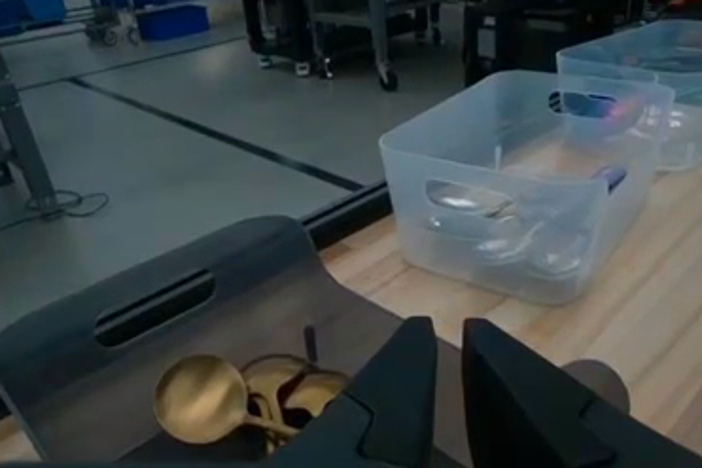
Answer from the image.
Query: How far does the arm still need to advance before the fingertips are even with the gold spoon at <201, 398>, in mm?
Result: 125 mm
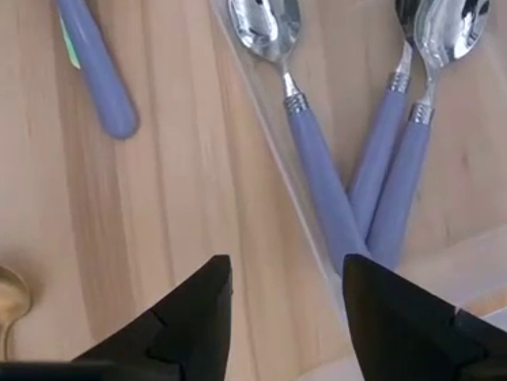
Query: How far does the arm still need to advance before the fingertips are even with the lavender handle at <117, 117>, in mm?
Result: 132 mm
